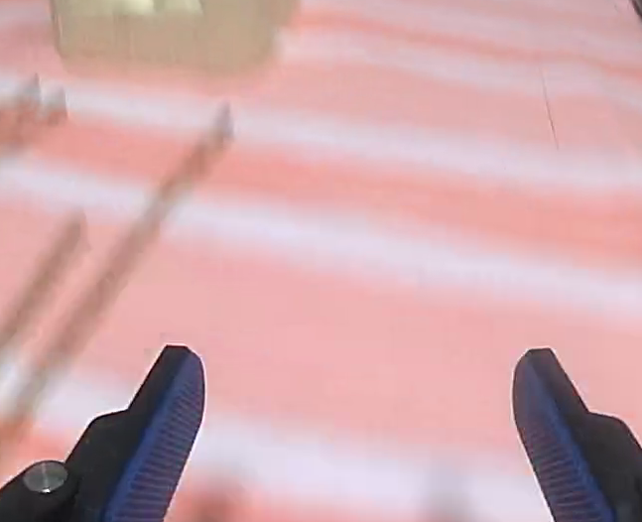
Can you tell how far the surface at <458, 6> is from the camera?
[A] 36 inches [B] 18 inches
B
How far apart, point to point, are the surface at <458, 6> and the surface at <42, 398>?
[A] 17 inches [B] 10 inches [C] 49 inches [D] 29 inches
A
what depth is the surface at <183, 44> at
[A] 22 inches [B] 14 inches
B
From where the camera stands, is the surface at <51, 432> or the surface at <615, 226> closer?
[A] the surface at <51, 432> [B] the surface at <615, 226>
A
How far back from the lens is the surface at <42, 398>?
[A] 3 inches [B] 8 inches [C] 14 inches [D] 5 inches
B
Which is further off, the surface at <441, 35> or the surface at <138, 9>?
[A] the surface at <441, 35> [B] the surface at <138, 9>
A
How far from the surface at <441, 35> is the surface at <183, 44>?
[A] 11 inches [B] 5 inches [C] 4 inches [D] 8 inches
D
